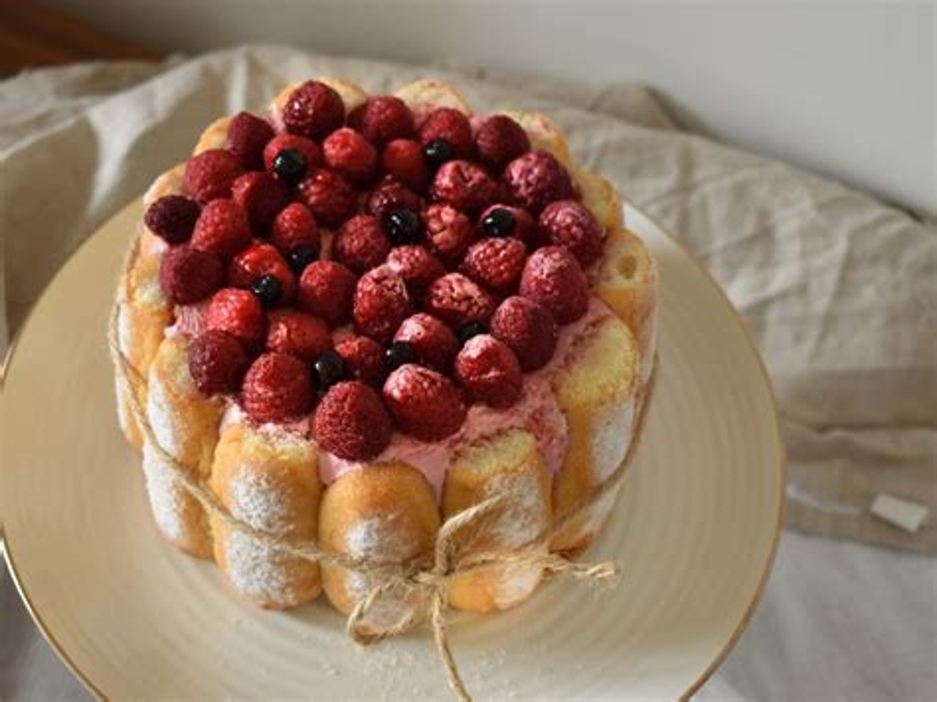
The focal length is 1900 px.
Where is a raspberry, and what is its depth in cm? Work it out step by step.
Position in the image: (424, 402)
Endpoints: (390, 374), (457, 430)
Apparent size = √((457 - 390)² + (430 - 374)²) = 87 px
True size ≈ 2.3 cm
Distance = focal length · true size / apparent size = 1900 · 2.3 / 87 = 50.2 cm
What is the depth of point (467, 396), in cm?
51.4
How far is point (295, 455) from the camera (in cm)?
50.4
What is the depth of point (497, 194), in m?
0.560
